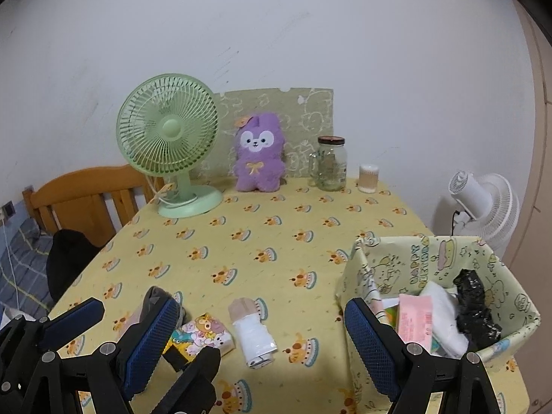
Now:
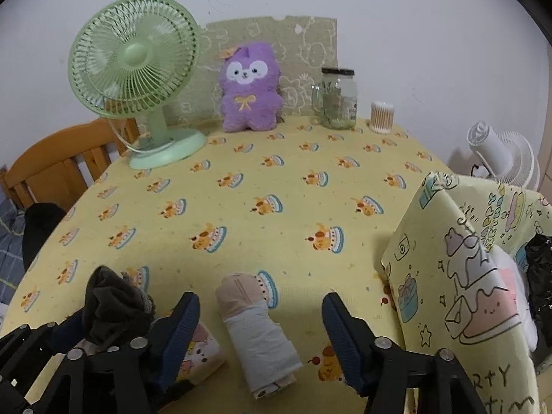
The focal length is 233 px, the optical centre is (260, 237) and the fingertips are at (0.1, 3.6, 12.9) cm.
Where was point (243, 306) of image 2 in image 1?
[245, 315]
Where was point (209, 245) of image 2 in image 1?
[225, 281]
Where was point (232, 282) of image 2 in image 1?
[239, 302]
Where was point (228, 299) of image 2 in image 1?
[236, 311]
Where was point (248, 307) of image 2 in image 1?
[248, 316]
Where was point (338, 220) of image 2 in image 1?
[315, 267]
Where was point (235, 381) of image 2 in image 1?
[238, 359]
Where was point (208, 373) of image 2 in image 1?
[224, 352]
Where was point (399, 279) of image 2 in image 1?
[343, 304]
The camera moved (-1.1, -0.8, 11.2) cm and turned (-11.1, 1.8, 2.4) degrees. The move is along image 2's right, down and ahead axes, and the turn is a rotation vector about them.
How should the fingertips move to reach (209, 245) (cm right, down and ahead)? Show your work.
In image 1: (225, 281)
Lens distortion: too large to triangulate
Estimated depth ≈ 22.4 cm
Right of the camera = (x - centre x) · depth / focal length = (209 - 260) · 22.4 / 233 = -4.9 cm
Down from the camera = (y - centre y) · depth / focal length = (245 - 237) · 22.4 / 233 = 0.8 cm
Offset = (right, down, depth) - fingertips = (-4.9, 0.8, 22.4) - (0.1, 3.6, 12.9) = (-5.0, -2.8, 9.5) cm
Between the fingers? no
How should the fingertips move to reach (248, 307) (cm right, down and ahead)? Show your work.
In image 1: (248, 316)
Lens distortion: small
With the camera's turn undone = (248, 316) rotated by (11.1, -1.8, -2.4) degrees = (244, 269)
Disparity in y = 269 - 307 = -38 px
Pixels from centre = 269 - 237 = 32 px
Depth = (focal length · move down - pixels from centre · move ahead) / disparity = (233 · (-0.8) - 32 · 11.2) / (-38) = (-186.4 - 358.4) / (-38) = -544.8 / (-38) = 14.3 cm
Right of the camera = (x - centre x) · depth / focal length = (248 - 260) · 14.3 / 233 = -0.7 cm
Down from the camera = (y - centre y) · depth / focal length = (307 - 237) · 14.3 / 233 = 4.3 cm
Offset = (right, down, depth) - fingertips = (-0.7, 4.3, 14.3) - (0.1, 3.6, 12.9) = (-0.8, 0.7, 1.4) cm
Between the fingers? maybe
